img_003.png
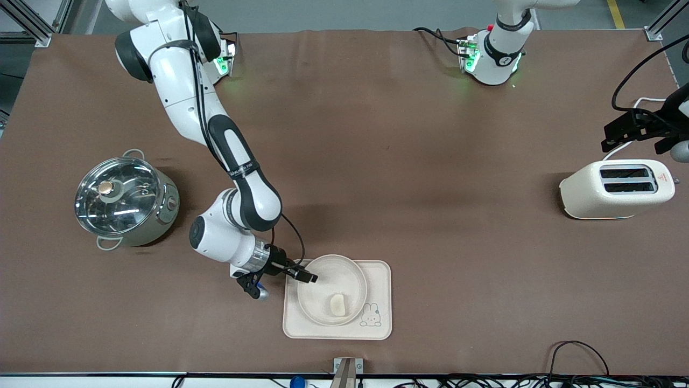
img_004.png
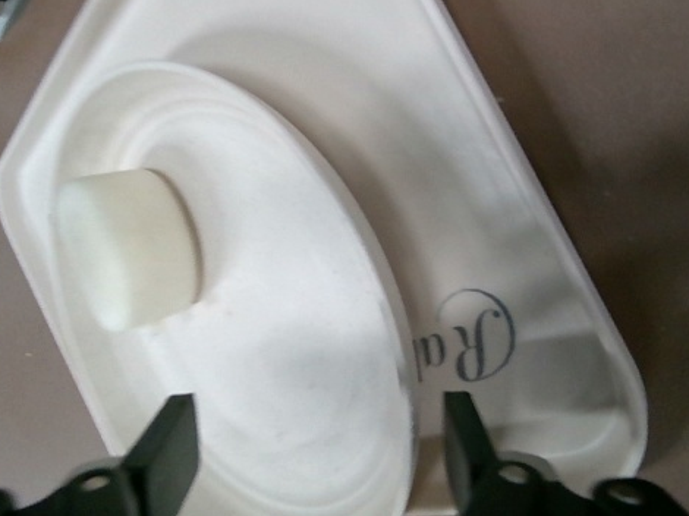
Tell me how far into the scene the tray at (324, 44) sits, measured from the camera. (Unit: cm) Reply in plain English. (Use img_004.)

From the lens, the tray at (324, 44) is about 17.9cm away.

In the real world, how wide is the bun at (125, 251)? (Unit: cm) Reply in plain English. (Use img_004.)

The width of the bun at (125, 251) is 4.9cm.

